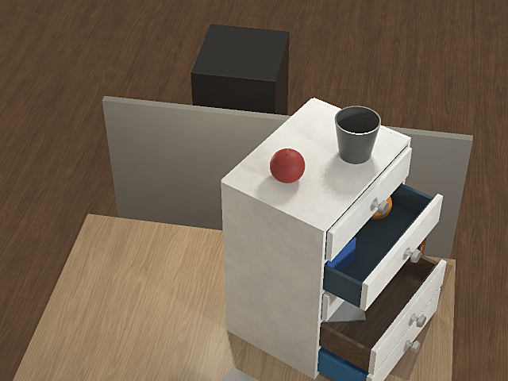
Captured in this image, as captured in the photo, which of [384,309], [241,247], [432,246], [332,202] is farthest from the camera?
[432,246]

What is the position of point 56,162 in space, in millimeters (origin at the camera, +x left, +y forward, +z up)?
(732, 3523, 105)

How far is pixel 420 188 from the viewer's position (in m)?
2.43

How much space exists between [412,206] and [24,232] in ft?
5.57

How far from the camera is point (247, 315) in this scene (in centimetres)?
201.8

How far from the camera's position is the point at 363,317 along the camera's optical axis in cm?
199.6

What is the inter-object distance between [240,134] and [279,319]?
2.046ft

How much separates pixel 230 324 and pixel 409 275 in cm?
40.9

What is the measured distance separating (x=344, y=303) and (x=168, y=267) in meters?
0.46

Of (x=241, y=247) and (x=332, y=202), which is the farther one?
(x=241, y=247)

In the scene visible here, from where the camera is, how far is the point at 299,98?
3.81 metres

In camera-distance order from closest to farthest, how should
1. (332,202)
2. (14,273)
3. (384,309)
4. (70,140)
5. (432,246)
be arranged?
(332,202) → (384,309) → (432,246) → (14,273) → (70,140)

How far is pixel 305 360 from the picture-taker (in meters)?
1.98

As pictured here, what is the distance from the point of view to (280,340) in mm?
1996

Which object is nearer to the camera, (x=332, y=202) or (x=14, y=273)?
(x=332, y=202)

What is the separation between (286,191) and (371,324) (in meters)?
0.39

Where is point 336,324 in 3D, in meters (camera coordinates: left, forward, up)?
(-0.172, 1.986, -0.280)

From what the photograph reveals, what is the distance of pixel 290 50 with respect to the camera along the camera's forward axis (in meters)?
4.06

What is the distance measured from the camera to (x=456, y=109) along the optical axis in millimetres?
3747

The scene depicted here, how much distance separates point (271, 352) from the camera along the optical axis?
6.704ft

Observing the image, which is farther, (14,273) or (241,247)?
(14,273)

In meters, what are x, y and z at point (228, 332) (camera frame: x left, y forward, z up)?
(0.057, 2.097, -0.315)

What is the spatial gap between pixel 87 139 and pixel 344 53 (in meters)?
1.17
